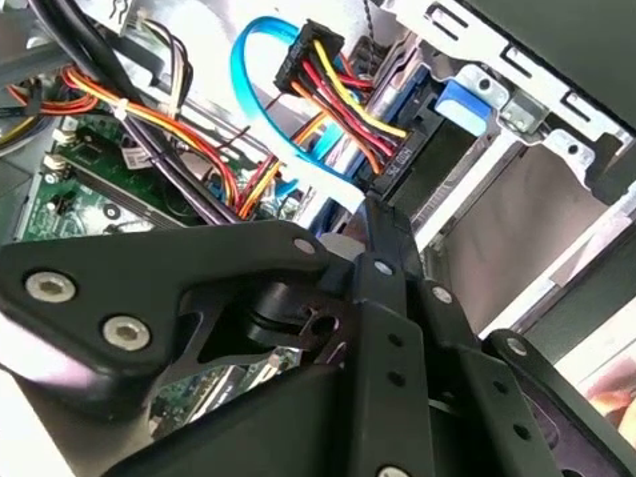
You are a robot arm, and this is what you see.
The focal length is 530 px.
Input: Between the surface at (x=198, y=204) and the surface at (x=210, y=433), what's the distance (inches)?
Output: Best guess: 8.8 in.
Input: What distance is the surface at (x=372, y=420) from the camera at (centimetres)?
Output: Roughly 7.2 cm from the viewpoint.
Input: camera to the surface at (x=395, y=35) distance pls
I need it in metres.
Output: It's roughly 0.297 m from the lens.
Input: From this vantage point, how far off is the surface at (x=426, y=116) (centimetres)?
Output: Estimated at 17.2 cm.
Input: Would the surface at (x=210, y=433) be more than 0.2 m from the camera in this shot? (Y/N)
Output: N.
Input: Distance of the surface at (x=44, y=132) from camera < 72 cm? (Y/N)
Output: Y.
